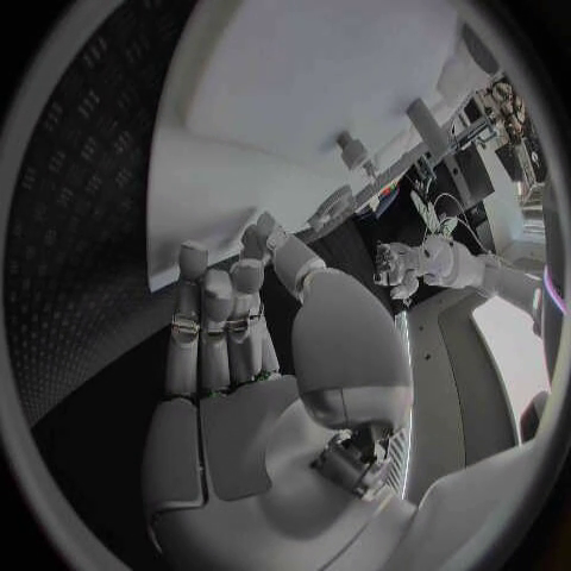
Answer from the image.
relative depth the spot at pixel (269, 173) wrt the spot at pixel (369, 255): -85.1 inches
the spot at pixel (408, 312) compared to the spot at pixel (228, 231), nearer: The spot at pixel (228, 231)
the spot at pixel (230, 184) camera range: 2.8 inches
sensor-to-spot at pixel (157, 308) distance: 5.5 inches
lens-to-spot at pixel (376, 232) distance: 87.6 inches
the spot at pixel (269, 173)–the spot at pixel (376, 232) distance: 106.3 inches
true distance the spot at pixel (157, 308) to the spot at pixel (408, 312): 123.8 inches
